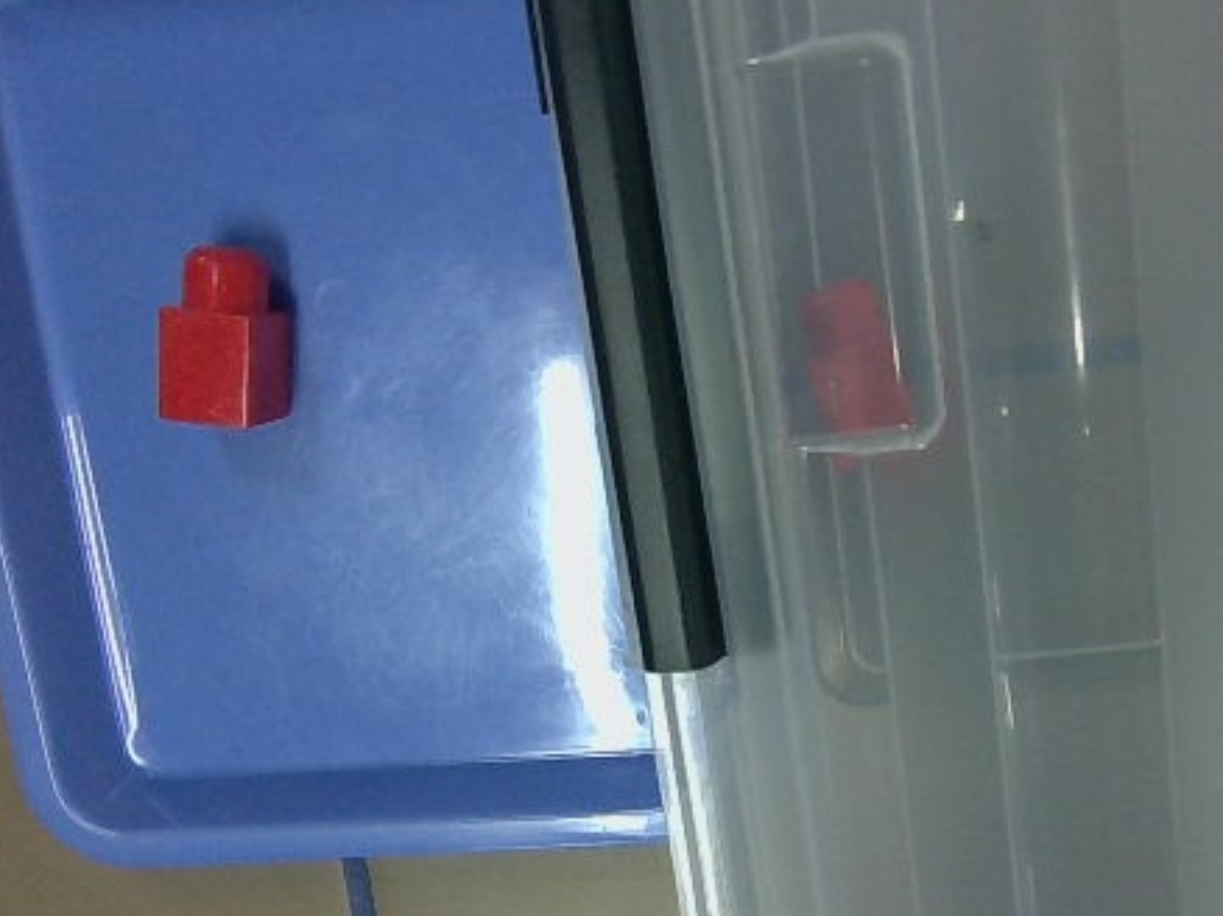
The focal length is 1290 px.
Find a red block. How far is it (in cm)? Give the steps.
Pixel: (224, 342)
Opposite edges: (226, 249), (226, 425)
Size in pixels = 425 - 249 = 176 px
True size ~ 5.8 cm
Depth = focal length * true size / size in pixels = 1290 * 5.8 / 176 = 42.5 cm
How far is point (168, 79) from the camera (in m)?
0.433
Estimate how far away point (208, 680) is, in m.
0.482
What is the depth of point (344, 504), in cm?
46.5
